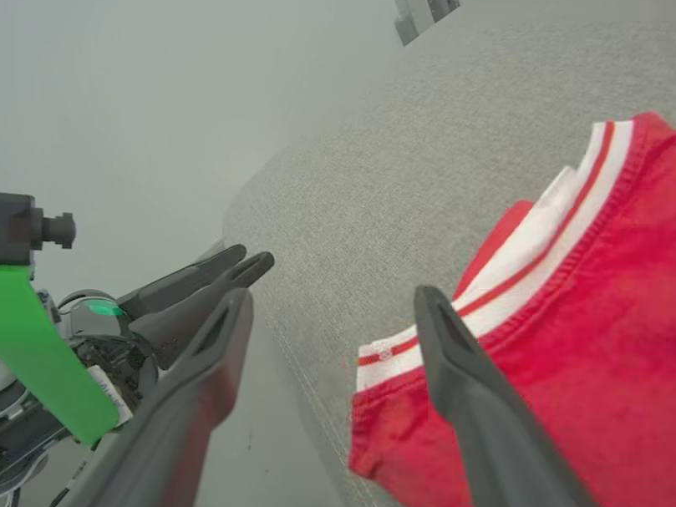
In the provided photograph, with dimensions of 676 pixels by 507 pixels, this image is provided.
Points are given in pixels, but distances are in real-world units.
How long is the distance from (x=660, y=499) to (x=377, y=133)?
0.311 meters

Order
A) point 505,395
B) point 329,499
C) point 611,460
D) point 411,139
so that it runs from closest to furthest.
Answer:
point 505,395
point 611,460
point 329,499
point 411,139

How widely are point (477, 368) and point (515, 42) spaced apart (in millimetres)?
372

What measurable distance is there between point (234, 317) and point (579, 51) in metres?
0.332

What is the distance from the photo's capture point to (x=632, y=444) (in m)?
0.139

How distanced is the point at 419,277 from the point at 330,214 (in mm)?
112

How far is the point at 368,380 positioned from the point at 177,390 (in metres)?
0.148

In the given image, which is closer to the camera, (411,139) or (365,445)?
(365,445)

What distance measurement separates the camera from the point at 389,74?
45.2 cm

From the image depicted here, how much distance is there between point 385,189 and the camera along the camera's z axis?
30.5cm

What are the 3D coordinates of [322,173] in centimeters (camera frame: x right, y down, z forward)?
(-1.3, -7.2, 37.3)

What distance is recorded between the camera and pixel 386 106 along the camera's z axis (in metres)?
0.398

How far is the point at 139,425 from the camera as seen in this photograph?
0.067m

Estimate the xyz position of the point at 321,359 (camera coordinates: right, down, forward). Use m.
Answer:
(-0.010, 0.063, 0.245)

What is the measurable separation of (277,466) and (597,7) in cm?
41.9

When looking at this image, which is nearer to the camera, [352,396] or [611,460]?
[611,460]

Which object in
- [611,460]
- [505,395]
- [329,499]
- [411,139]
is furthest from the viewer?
[411,139]

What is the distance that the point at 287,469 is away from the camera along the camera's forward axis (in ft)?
0.706

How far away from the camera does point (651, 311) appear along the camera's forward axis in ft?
0.528

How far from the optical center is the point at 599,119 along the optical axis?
9.63 inches

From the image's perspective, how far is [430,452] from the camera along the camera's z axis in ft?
0.565

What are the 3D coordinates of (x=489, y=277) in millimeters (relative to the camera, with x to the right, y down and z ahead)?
(74, 12, 205)

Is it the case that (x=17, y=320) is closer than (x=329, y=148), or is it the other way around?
(x=17, y=320)
